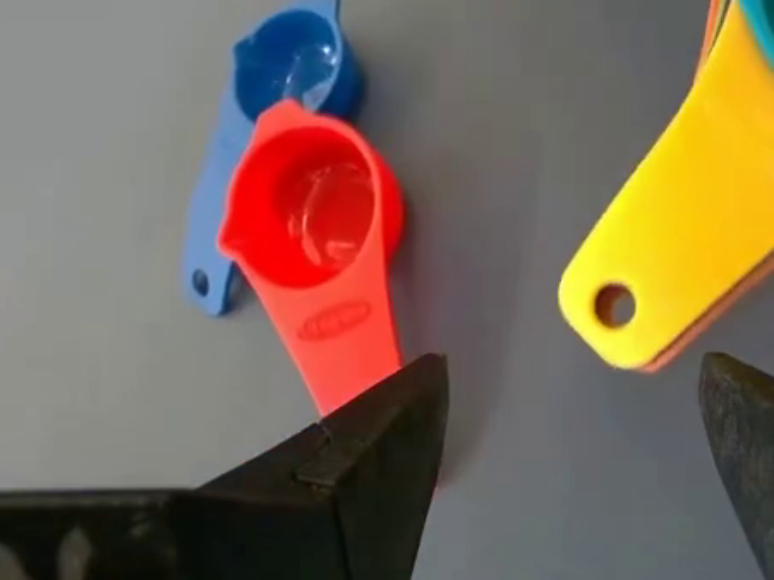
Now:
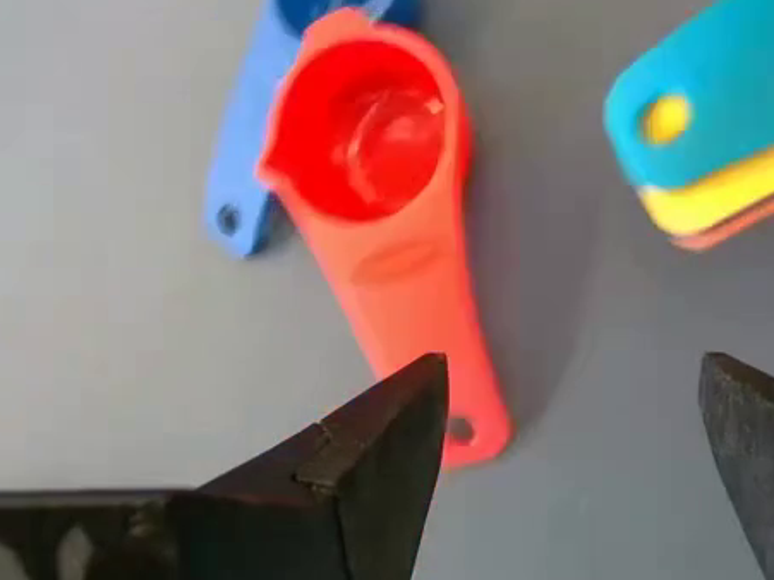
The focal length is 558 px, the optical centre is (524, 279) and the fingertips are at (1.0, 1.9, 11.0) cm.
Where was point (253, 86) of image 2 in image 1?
[217, 164]
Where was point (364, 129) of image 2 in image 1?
[312, 202]
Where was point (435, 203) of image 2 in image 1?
[365, 269]
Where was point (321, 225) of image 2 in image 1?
[272, 290]
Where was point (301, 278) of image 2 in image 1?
[263, 333]
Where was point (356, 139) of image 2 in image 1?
[305, 211]
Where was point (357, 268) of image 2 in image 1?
[304, 326]
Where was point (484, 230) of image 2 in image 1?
[419, 287]
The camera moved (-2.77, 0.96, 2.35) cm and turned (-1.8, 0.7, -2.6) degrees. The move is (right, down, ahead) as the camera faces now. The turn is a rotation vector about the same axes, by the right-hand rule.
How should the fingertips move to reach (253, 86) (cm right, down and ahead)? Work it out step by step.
Same point in image 1: (217, 164)
Lens distortion: small
Without the rotation = (217, 164) rotated by (1.8, -0.7, 2.6) degrees = (212, 131)
Disparity in y = 131 - 86 = 45 px
Pixels from centre = 131 - 279 = -148 px
Depth = (focal length × move down - pixels from centre × move ahead) / disparity = (558 × 0.96 - (-148) × 2.35) / 45 = (535.68 - (-347.8)) / 45 = 883.48 / 45 = 19.6 cm
Right of the camera ≈ -9.7 cm
Down from the camera ≈ -6.9 cm
Offset = (right, down, depth) - fingertips = (-9.7, -6.9, 19.6) - (1.0, 1.9, 11.0) = (-10.7, -8.8, 8.6) cm
Would the fingertips close on that exact spot? no
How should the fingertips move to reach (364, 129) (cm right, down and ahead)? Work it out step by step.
Same point in image 1: (312, 202)
Lens distortion: small
Without the rotation = (312, 202) rotated by (1.8, -0.7, 2.6) degrees = (307, 174)
Disparity in x = 307 - 364 = -57 px
Pixels from centre = 307 - 524 = -217 px
Depth = (focal length × move right - pixels from centre × move ahead) / disparity = (558 × (-2.77) - (-217) × 2.35) / (-57) = (-1545.66 - (-509.95)) / (-57) = -1035.71 / (-57) = 18.2 cm
Right of the camera = (x - centre x) × depth / focal length = (364 - 524) × 18.2 / 558 = -5.2 cm
Down from the camera = (y - centre y) × depth / focal length = (129 - 279) × 18.2 / 558 = -4.9 cm
Offset = (right, down, depth) - fingertips = (-5.2, -4.9, 18.2) - (1.0, 1.9, 11.0) = (-6.2, -6.8, 7.2) cm
Would the fingertips close on that exact spot? no
